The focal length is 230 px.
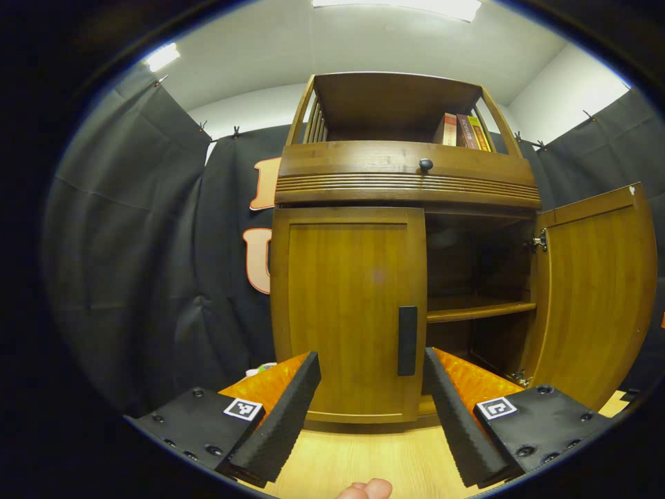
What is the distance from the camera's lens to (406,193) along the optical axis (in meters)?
0.363

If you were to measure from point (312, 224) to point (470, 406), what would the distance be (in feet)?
1.203

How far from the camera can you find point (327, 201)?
38.4 cm

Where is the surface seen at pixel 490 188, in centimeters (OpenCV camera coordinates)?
(30.1, -13.9, 33.6)

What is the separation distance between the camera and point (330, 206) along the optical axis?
1.277 feet

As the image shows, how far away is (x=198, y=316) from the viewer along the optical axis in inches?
32.37

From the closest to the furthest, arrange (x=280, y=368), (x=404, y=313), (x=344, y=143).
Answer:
(x=280, y=368), (x=404, y=313), (x=344, y=143)

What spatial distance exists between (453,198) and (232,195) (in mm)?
1039

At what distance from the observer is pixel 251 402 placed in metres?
0.074

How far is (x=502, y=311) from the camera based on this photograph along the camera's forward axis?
328 millimetres

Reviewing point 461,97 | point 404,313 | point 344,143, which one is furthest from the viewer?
point 461,97

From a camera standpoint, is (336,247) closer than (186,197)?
Yes

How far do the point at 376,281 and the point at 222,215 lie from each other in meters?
0.940

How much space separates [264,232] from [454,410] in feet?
3.210

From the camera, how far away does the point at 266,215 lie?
0.971 m

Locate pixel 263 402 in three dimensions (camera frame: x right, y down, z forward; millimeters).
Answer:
(-37, 81, 78)

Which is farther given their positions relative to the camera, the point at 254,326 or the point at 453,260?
the point at 254,326

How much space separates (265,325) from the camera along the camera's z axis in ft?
3.095

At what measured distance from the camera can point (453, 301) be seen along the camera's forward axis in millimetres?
503

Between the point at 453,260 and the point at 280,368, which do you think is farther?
the point at 453,260

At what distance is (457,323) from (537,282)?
391 millimetres

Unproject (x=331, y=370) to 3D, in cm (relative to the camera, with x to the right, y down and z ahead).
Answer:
(-1.1, 25.2, 35.5)

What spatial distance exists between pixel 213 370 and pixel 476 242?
1.263 meters
